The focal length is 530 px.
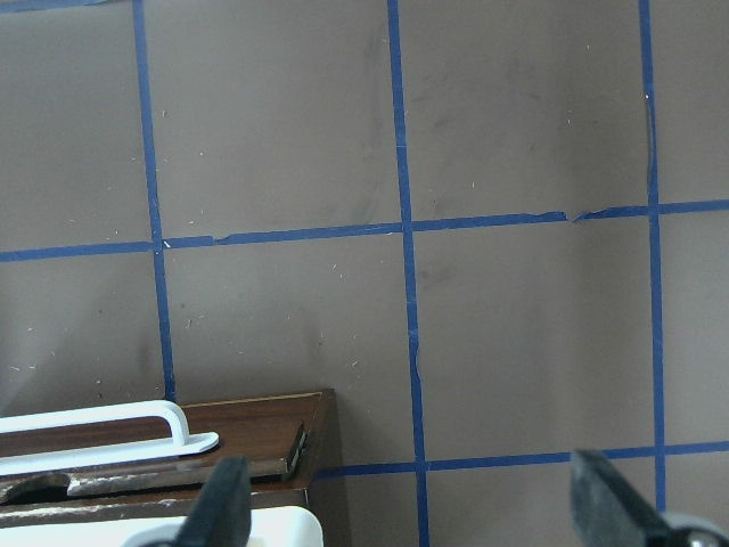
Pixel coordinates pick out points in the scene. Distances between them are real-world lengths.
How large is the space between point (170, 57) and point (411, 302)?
331 mm

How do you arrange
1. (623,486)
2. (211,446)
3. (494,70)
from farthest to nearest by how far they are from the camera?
(494,70), (211,446), (623,486)

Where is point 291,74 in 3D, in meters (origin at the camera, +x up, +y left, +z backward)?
(0.192, 0.072, -0.506)

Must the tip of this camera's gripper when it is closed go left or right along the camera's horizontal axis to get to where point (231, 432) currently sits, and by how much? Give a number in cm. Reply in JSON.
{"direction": "left", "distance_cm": 11.9}

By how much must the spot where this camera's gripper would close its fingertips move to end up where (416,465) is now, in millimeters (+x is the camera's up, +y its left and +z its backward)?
(-132, -38, -367)

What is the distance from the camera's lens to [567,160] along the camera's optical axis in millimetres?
507

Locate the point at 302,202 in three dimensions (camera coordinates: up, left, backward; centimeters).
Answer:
(7.1, 6.2, -51.3)

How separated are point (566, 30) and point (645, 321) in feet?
0.952

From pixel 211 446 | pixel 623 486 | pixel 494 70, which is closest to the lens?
pixel 623 486

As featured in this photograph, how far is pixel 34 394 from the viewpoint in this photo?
52.9cm

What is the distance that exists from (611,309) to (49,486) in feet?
1.641

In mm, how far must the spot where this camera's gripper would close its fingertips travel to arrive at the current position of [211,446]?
273

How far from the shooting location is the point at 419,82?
50.5cm

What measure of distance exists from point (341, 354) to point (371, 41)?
0.994 feet

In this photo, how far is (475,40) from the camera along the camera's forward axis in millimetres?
501

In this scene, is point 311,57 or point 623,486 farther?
point 311,57

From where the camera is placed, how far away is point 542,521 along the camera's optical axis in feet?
1.737

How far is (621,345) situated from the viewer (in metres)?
0.518

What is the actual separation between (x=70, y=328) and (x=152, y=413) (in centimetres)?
18.8

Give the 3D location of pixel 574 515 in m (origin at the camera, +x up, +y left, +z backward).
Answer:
(-0.065, -0.057, -0.144)

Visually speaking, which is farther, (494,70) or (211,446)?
(494,70)

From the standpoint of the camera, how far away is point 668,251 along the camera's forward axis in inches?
20.14

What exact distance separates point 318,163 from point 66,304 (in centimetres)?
28.6

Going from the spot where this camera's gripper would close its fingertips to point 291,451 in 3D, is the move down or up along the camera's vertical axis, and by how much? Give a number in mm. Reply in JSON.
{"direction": "down", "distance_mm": 61}

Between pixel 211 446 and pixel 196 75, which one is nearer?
pixel 211 446

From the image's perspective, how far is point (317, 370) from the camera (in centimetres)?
52.3

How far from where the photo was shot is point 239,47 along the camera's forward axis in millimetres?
505
